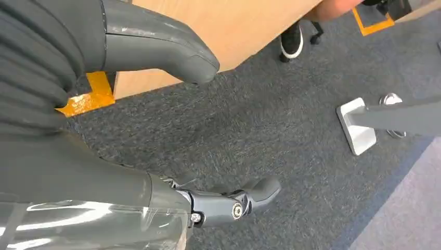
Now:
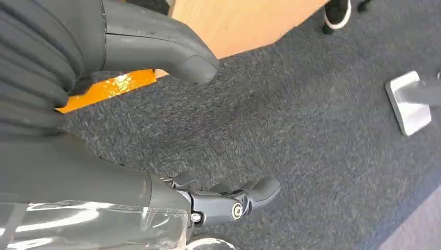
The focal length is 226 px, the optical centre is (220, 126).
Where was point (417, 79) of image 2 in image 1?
[363, 105]
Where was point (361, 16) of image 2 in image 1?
[313, 48]
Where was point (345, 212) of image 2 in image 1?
[303, 230]
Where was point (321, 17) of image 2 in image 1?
[277, 47]
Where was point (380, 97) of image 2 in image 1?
[333, 121]
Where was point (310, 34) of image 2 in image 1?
[268, 62]
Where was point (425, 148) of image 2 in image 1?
[373, 167]
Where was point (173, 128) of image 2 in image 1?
[131, 151]
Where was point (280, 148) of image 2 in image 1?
[240, 169]
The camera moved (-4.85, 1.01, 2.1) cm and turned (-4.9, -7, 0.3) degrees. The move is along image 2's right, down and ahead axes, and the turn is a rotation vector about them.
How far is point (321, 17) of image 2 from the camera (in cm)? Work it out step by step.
In image 1: (277, 47)
Lens distortion: small
With the camera's turn undone = (277, 47) rotated by (4.9, 7, -0.3) degrees = (310, 20)
Parallax in x = 310 - 321 = -11 px
Pixels from centre = 310 - 220 = 90 px
Depth = (focal length * move right - pixels from centre * move ahead) / parallax = (226 * (-4.85) - 90 * 2.1) / (-11) = (-1096.1 - 189) / (-11) = -1285.1 / (-11) = 116.8 cm
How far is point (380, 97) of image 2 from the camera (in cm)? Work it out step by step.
In image 1: (333, 121)
Lens distortion: small
With the camera's turn undone = (333, 121) rotated by (4.9, 7, -0.3) degrees = (371, 100)
Parallax in x = 371 - 380 = -9 px, too small to triangulate
Estimated depth: about 123.7 cm
